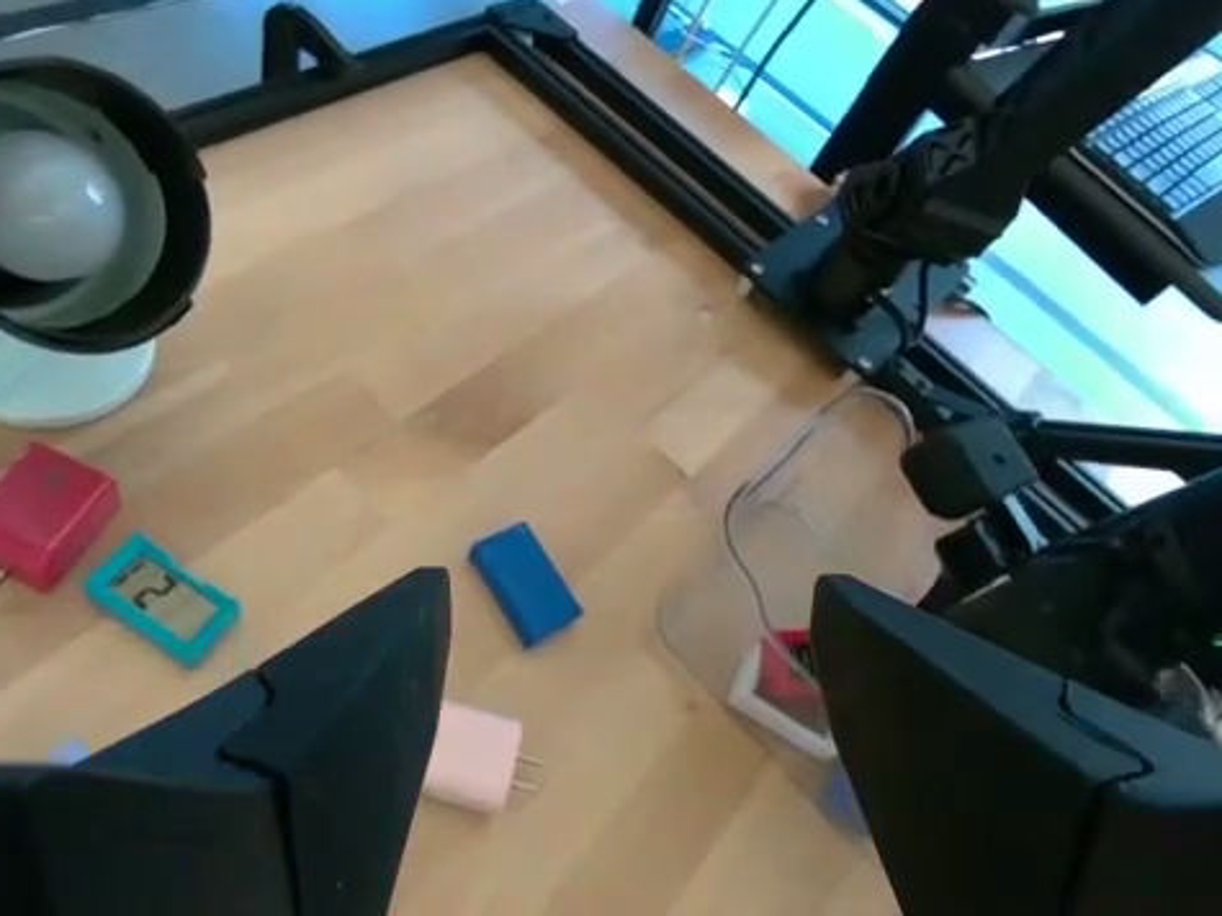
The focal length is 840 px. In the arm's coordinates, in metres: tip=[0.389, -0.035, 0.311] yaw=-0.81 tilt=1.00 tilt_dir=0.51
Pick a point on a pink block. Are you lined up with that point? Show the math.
Pink block: pixel (474, 757)
Where the gripper would land if lowered vertically: (317, 899)
Offset right in the picture ≈ 0.059 m
Offset up in the picture ≈ 0.059 m
Picture right, in the arm's axes = (cos(yaw), sin(yaw)) = (cos(-0.81), sin(-0.81)) = (0.689, -0.724)
Picture up, in the arm's axes = (-sin(yaw), cos(yaw)) = (0.724, 0.689)
Move = offset right × picture right + offset up × picture up = 0.059 × (0.689, -0.724) + 0.059 × (0.724, 0.689) = (0.083, -0.002) m
Goal = tip + move = (0.389, -0.035) + (0.083, -0.002) = (0.472, -0.037) m
Distance to move = √(0.083² + (-0.002)²) = 0.083 m
Lined up (within 0.02 m)? 0.083 ≥ 0.02, so no
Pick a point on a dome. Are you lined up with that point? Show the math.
Dome: pixel (42, 235)
Where the gripper would land if lowered vertically: (317, 899)
Offset right in the picture ≈ -0.157 m
Offset up in the picture ≈ 0.212 m
Picture right, in the arm's axes = (cos(yaw), sin(yaw)) = (cos(-0.81), sin(-0.81)) = (0.689, -0.724)
Picture up, in the arm's axes = (-sin(yaw), cos(yaw)) = (0.724, 0.689)
Move = offset right × picture right + offset up × picture up = -0.157 × (0.689, -0.724) + 0.212 × (0.724, 0.689) = (0.045, 0.260) m
Goal = tip + move = (0.389, -0.035) + (0.045, 0.260) = (0.434, 0.225) m
Distance to move = √(0.045² + 0.260²) = 0.264 m
Lined up (within 0.02 m)? 0.264 ≥ 0.02, so no
